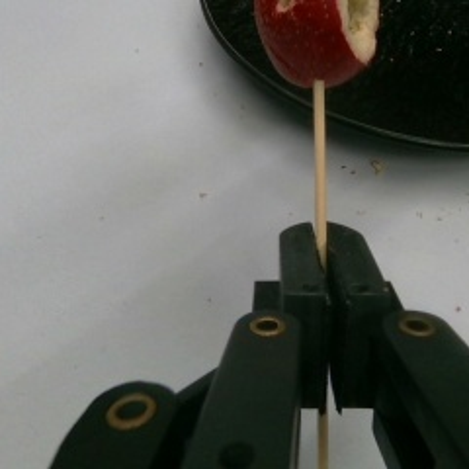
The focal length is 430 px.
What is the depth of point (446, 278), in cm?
15.0
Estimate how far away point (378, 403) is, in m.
0.076
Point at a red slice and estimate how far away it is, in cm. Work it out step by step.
Position in the image: (317, 34)
Endpoints: (264, 43), (376, 43)
Apparent size = 376 - 264 = 112 px
Actual size ~ 2.4 cm
Depth = focal length * actual size / apparent size = 430 * 2.4 / 112 = 9.2 cm
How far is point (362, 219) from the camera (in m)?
0.161
